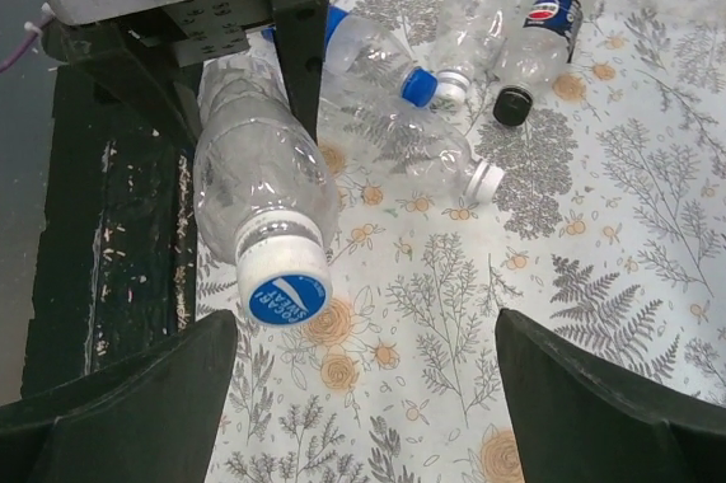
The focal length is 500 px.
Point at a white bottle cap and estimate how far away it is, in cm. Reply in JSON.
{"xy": [284, 273], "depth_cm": 15.0}
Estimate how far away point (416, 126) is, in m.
0.420
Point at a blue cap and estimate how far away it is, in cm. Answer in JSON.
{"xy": [418, 87], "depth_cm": 42.3}
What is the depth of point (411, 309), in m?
0.400
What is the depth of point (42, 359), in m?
0.403
